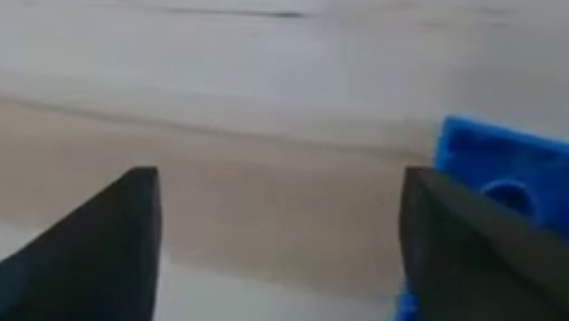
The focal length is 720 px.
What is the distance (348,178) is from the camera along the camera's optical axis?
18.4 cm

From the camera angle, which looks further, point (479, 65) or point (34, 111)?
point (34, 111)

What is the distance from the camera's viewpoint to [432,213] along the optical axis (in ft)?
0.314

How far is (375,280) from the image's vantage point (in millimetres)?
184

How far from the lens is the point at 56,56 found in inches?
7.84

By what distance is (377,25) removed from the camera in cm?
18.0

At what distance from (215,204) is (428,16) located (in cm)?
7.2

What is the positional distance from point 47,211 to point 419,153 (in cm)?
10.4

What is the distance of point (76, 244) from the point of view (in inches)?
3.04

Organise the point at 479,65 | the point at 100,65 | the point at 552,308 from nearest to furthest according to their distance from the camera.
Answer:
1. the point at 552,308
2. the point at 479,65
3. the point at 100,65

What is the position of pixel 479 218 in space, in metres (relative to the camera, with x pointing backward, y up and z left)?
(-0.090, -0.007, -0.023)

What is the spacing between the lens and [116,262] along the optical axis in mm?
76

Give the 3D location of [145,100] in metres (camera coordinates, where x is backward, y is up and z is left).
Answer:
(-0.194, 0.016, 0.038)

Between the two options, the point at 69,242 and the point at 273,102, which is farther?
the point at 273,102

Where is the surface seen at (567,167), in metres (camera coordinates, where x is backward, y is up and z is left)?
(-0.154, -0.001, -0.057)

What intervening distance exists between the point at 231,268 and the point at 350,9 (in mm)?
74

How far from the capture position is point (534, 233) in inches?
3.43

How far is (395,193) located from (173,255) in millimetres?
61

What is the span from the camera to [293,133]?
18.6 centimetres

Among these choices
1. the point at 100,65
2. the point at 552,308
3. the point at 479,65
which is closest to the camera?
the point at 552,308

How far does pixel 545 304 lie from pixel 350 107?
114mm

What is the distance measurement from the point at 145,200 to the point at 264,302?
0.104 m
